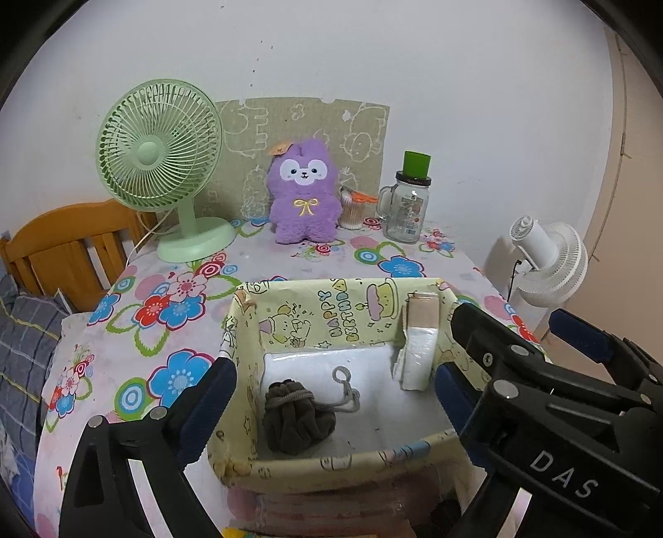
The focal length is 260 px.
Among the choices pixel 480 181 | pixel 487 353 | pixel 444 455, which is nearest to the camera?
pixel 487 353

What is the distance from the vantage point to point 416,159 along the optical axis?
410 mm

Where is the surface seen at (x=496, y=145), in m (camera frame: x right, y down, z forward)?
(0.450, -0.399, 0.516)

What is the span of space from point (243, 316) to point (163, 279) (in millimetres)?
268

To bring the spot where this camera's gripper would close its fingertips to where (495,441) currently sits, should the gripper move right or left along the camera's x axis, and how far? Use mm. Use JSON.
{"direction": "right", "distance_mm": 43}

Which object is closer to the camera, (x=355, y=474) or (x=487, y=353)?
(x=487, y=353)

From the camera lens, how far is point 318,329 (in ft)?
0.785

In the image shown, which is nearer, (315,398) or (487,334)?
(487,334)

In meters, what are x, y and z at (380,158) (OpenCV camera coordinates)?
(0.107, -0.301, 0.524)

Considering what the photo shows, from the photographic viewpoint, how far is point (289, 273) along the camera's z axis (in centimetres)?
39.2

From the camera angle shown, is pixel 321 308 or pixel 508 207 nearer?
pixel 321 308

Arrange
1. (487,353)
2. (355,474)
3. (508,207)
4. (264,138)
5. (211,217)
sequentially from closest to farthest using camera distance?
(487,353) < (355,474) < (264,138) < (211,217) < (508,207)

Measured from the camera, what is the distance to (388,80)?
1.338ft

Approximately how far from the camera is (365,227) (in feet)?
1.812

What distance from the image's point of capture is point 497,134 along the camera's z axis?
1.624ft

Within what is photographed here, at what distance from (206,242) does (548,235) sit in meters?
0.903

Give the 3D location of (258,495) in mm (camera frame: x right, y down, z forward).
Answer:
(-60, 166, 148)

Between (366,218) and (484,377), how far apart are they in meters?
0.494

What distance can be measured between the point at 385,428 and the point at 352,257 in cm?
30.2

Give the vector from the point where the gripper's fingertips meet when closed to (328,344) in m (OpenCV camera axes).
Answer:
(-0.005, 0.021, 0.122)

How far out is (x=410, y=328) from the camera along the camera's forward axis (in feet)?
0.753

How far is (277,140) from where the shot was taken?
467 millimetres

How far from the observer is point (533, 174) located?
22.64 inches

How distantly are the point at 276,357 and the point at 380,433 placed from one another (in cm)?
12.7

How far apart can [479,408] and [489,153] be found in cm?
73.7

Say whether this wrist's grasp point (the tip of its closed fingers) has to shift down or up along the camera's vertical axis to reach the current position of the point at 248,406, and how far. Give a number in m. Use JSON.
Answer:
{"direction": "down", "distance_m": 0.049}

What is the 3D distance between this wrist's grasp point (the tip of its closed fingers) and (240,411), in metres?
0.078
